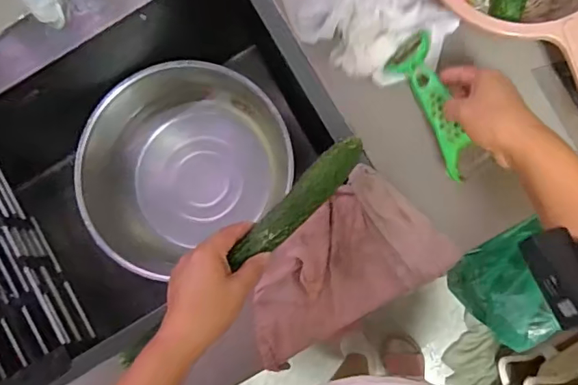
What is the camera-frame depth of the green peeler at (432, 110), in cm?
53.6
